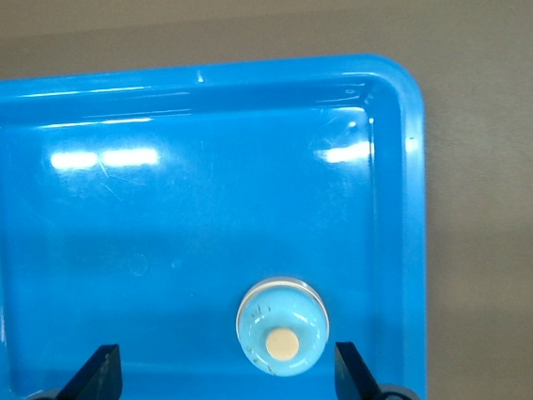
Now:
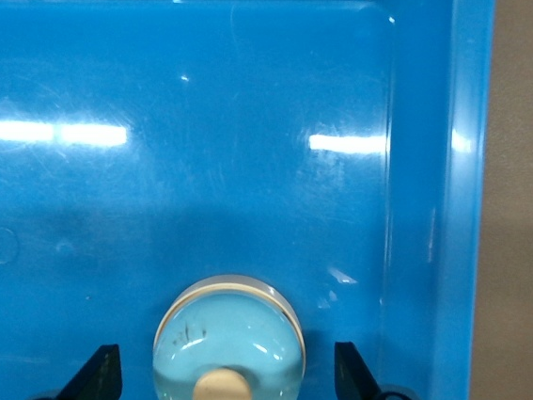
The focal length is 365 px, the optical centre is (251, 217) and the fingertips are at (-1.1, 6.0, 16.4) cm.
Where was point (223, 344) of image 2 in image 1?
[281, 315]
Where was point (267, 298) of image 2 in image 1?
[303, 289]
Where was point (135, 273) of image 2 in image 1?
[221, 277]
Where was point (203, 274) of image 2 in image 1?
[263, 276]
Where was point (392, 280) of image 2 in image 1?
[379, 276]
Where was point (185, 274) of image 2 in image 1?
[251, 277]
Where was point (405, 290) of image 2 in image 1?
[387, 281]
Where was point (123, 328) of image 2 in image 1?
[215, 311]
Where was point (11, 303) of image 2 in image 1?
[146, 299]
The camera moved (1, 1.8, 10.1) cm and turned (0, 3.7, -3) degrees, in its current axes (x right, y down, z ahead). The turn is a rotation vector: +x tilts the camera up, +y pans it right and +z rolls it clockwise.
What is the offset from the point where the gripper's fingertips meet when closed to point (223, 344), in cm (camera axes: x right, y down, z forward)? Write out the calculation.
Match in image 1: (281, 315)
Lens distortion: small
Corrected for the turn = (281, 315) rotated by (0, -3.7, 3) degrees = (252, 316)
Shift in x = 252 - 223 = 29 px
Pixels from centre = 252 - 251 = 1 px
Depth = (focal length * move right - pixels from centre * move ahead) / shift = (365 * 1 - 1 * 10.1) / 29 = (365 - 10.1) / 29 = 354.9 / 29 = 12.2 cm
Right of the camera = (x - centre x) * depth / focal length = (223 - 251) * 12.2 / 365 = -0.9 cm
Down from the camera = (y - centre y) * depth / focal length = (344 - 217) * 12.2 / 365 = 4.2 cm
From the fingertips = (right, down, depth) - fingertips = (-0.9, 4.2, 12.2) - (-1.1, 6.0, 16.4) = (0.2, -1.8, -4.2) cm
Would closing now pinch that exact spot? no
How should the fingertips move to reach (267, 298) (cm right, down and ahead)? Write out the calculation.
Match in image 1: (303, 289)
Lens distortion: small
Corrected for the turn = (303, 289) rotated by (0, -3.7, 3) degrees = (275, 291)
Shift in x = 275 - 267 = 8 px, too small to triangulate
Depth: about 14.6 cm
Right of the camera = (x - centre x) * depth / focal length = (267 - 251) * 14.6 / 365 = 0.6 cm
Down from the camera = (y - centre y) * depth / focal length = (298 - 217) * 14.6 / 365 = 3.2 cm
From the fingertips = (right, down, depth) - fingertips = (0.6, 3.2, 14.6) - (-1.1, 6.0, 16.4) = (1.7, -2.8, -1.8) cm
Would closing now pinch that exact spot? no
